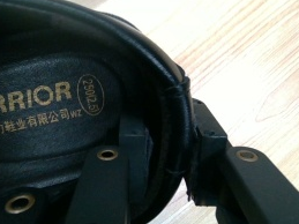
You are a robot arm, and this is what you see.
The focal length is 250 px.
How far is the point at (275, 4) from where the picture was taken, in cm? Maybe 20.8 centimeters.
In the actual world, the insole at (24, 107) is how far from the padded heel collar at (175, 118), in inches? Estimated: 3.2 inches.
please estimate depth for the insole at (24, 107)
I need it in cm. The depth is 12.1 centimeters.
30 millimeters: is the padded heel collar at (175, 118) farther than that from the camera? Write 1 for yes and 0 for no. 1
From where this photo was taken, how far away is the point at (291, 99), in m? I'd estimate 0.224 meters.
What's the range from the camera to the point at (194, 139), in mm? It's 85 millimeters away.
